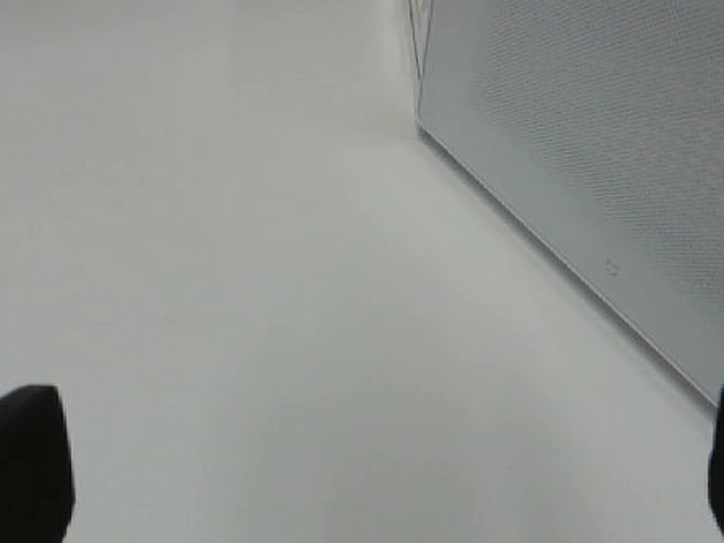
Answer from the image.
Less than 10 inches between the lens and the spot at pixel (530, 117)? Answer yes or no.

No

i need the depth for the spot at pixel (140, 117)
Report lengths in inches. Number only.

20

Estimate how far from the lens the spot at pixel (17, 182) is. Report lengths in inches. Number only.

19

